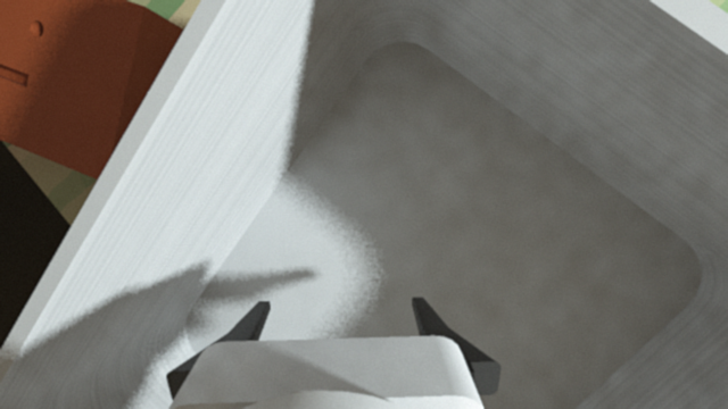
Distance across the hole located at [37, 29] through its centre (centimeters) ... 1.0 centimetres
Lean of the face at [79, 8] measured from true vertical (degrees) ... 90 degrees
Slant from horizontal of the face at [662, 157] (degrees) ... 90 degrees
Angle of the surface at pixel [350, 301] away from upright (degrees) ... 90 degrees
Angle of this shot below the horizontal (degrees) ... 79 degrees
